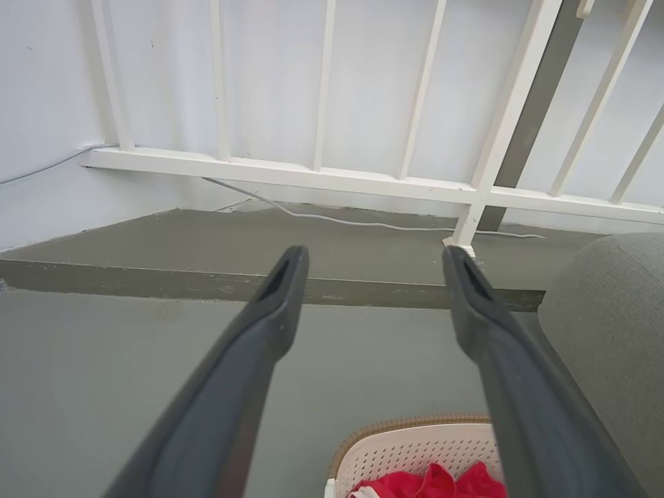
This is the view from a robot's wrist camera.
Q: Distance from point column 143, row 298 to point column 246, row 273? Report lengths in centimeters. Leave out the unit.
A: 22.0
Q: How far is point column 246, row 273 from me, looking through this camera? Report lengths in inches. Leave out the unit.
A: 28.3
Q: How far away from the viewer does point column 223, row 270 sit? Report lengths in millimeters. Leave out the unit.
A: 725
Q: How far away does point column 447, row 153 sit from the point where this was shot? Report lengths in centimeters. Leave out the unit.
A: 96.8
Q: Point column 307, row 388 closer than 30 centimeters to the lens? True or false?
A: false
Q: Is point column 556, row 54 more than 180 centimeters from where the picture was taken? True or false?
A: false
